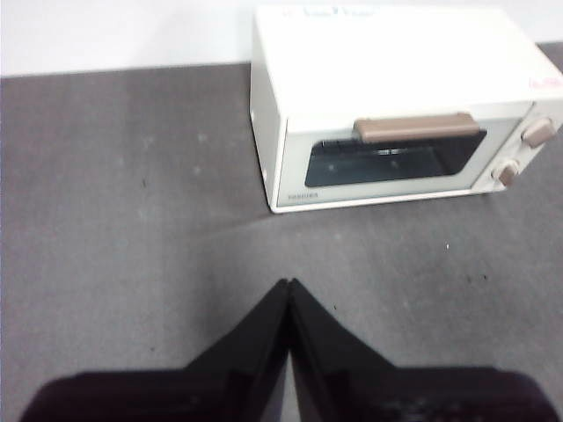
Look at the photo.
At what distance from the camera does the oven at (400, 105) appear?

~16.8 inches

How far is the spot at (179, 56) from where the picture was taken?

~28.3 inches

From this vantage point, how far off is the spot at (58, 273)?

~19.2 inches

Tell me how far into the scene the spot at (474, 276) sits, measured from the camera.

~21.3 inches

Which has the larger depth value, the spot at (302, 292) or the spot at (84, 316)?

The spot at (84, 316)

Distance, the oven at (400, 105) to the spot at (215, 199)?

~11.3 inches

